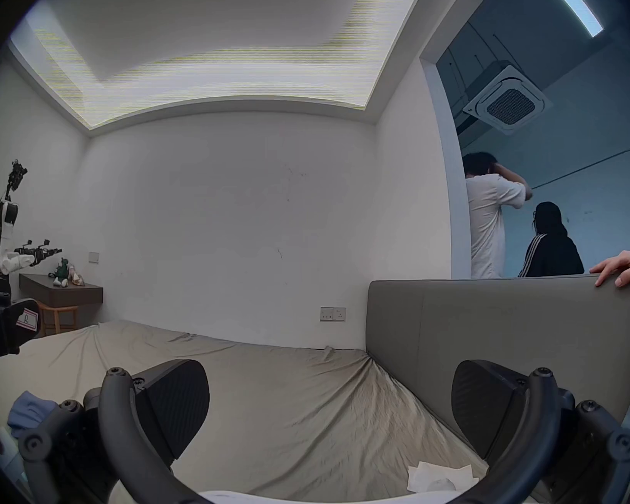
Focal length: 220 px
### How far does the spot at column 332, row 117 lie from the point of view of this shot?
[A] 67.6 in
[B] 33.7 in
[A]

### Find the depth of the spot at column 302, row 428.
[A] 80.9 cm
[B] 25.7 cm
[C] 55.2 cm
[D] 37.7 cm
[C]

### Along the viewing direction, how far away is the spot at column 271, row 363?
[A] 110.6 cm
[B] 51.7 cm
[A]

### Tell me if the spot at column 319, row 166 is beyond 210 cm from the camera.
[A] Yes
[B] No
[B]

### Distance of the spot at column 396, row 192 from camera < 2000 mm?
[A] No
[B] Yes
[B]

